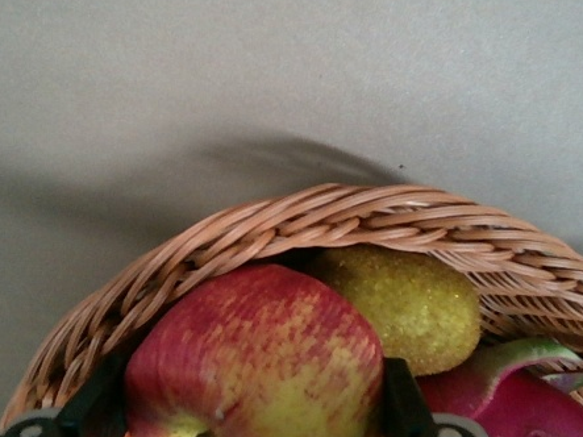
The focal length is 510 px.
the yellow-green fruit camera depth - 0.17 meters
apple position in the image - (253, 387)
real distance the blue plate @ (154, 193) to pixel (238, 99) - can't see any blue plate
